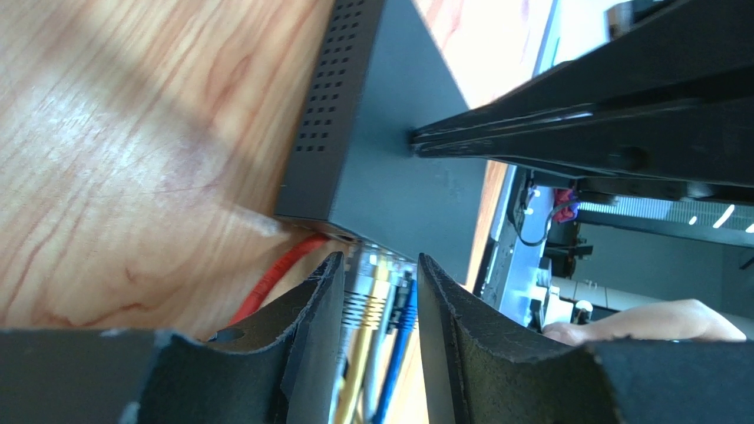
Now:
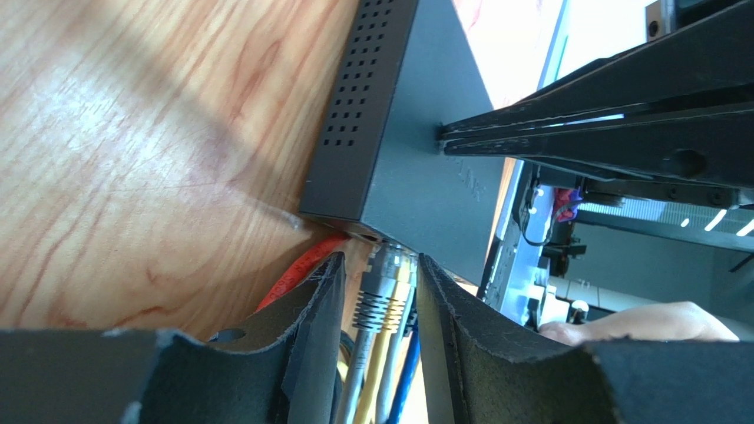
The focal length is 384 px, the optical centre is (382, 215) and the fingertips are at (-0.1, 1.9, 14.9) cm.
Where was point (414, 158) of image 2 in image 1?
[386, 161]
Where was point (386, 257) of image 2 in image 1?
[362, 256]
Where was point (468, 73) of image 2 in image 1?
[440, 79]
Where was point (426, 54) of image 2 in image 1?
[393, 64]
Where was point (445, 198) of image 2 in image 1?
[421, 198]
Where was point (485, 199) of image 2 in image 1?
[466, 199]
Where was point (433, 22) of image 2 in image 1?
[399, 34]
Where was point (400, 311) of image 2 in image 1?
[380, 309]
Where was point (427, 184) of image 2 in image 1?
[400, 185]
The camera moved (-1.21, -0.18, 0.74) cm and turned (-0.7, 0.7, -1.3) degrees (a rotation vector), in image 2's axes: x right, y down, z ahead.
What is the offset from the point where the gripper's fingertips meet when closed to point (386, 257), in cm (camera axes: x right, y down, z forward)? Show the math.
In image 1: (362, 256)
Lens distortion: small
Corrected for the turn = (362, 256) rotated by (0.7, -0.7, 1.3) degrees = (356, 251)
Disparity in x = 356 - 386 = -30 px
Pixels from centre = 356 - 382 = -26 px
Depth = (focal length * move right - pixels from centre * move ahead) / disparity = (384 * (-1.21) - (-26) * 0.74) / (-30) = (-464.64 - (-19.24)) / (-30) = -445.4 / (-30) = 14.8 cm
Right of the camera = (x - centre x) * depth / focal length = (386 - 382) * 14.8 / 384 = 0.2 cm
Down from the camera = (y - centre y) * depth / focal length = (257 - 215) * 14.8 / 384 = 1.6 cm
Offset = (right, down, depth) - fingertips = (0.2, 1.6, 14.8) - (-0.1, 1.9, 14.9) = (0.3, -0.3, -0.1) cm
Between the fingers? yes
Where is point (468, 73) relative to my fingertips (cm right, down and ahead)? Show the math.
In image 1: (440, 79)
Lens distortion: small
Corrected for the turn = (440, 79) rotated by (0.7, -0.7, 1.3) degrees = (439, 75)
Disparity in x = 439 - 468 = -29 px
Pixels from centre = 439 - 382 = 57 px
Depth = (focal length * move right - pixels from centre * move ahead) / disparity = (384 * (-1.21) - 57 * 0.74) / (-29) = (-464.64 - 42.18) / (-29) = -506.82 / (-29) = 17.5 cm
Right of the camera = (x - centre x) * depth / focal length = (468 - 382) * 17.5 / 384 = 3.9 cm
Down from the camera = (y - centre y) * depth / focal length = (73 - 215) * 17.5 / 384 = -6.5 cm
Offset = (right, down, depth) - fingertips = (3.9, -6.5, 17.5) - (-0.1, 1.9, 14.9) = (4.0, -8.4, 2.6) cm
Between the fingers? no
